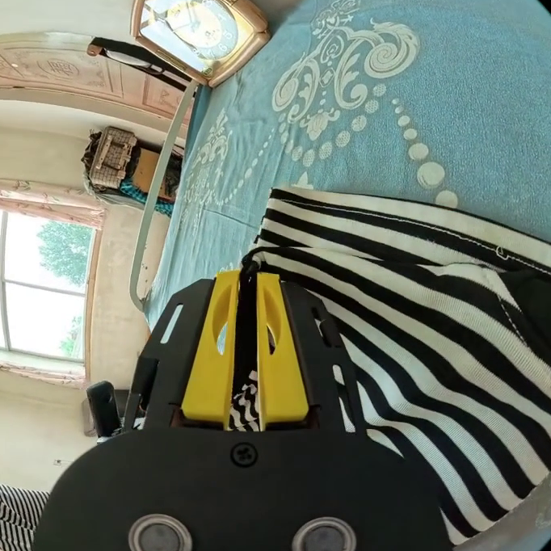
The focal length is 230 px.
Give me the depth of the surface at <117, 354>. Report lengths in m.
approx. 2.42 metres
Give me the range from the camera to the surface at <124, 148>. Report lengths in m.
approx. 1.27 metres
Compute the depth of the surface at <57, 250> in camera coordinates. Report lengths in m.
approx. 1.79 metres
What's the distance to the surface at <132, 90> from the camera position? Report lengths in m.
approx. 0.82 metres
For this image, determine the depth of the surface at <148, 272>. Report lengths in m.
approx. 2.26 metres
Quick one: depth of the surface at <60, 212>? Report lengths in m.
approx. 1.55 metres
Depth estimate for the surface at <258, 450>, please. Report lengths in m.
approx. 0.04 metres
